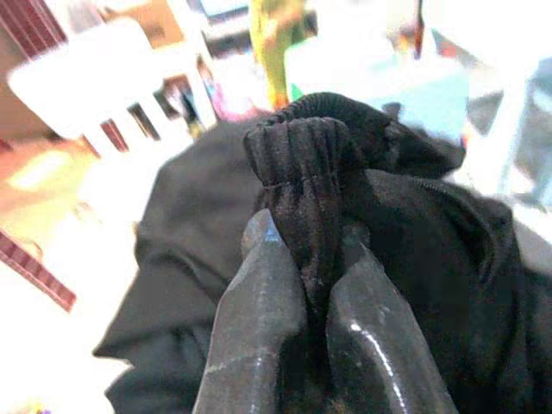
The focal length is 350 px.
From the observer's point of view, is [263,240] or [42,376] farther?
[42,376]

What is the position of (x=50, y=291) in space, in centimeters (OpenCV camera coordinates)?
(-63.6, 23.0, 96.4)

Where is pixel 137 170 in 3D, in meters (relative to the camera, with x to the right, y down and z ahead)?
(-0.417, -0.114, 1.023)

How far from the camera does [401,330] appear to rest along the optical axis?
0.180 feet

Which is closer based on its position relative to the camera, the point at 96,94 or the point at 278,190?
the point at 278,190

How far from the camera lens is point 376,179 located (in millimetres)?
108

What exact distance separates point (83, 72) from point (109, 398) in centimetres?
89.3

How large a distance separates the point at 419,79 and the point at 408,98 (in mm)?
22

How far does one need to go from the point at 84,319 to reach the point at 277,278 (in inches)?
44.80

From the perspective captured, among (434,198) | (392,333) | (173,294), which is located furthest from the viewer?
(173,294)

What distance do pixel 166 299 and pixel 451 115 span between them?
1.208ft

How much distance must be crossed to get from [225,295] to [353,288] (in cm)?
2.3

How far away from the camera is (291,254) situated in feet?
0.226

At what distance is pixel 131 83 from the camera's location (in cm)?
95.3

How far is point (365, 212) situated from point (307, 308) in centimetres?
4.0

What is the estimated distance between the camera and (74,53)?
2.831 ft

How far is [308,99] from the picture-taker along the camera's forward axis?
101 mm

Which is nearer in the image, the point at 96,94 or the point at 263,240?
the point at 263,240

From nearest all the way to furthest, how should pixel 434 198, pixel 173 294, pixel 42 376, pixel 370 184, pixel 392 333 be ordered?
pixel 392 333, pixel 370 184, pixel 434 198, pixel 173 294, pixel 42 376

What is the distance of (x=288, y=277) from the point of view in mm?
62

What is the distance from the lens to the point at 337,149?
7.5 centimetres

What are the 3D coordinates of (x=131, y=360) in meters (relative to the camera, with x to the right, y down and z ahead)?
(-0.099, 0.101, 0.232)

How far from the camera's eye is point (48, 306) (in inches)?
37.81
